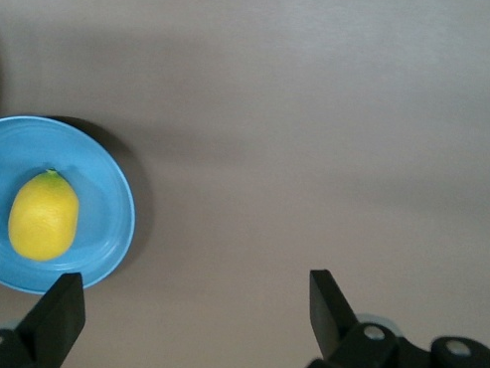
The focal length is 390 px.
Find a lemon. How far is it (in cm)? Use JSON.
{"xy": [42, 215], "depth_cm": 34.9}
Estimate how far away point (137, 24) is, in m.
0.365
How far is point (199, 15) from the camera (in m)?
0.362
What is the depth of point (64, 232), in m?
0.361
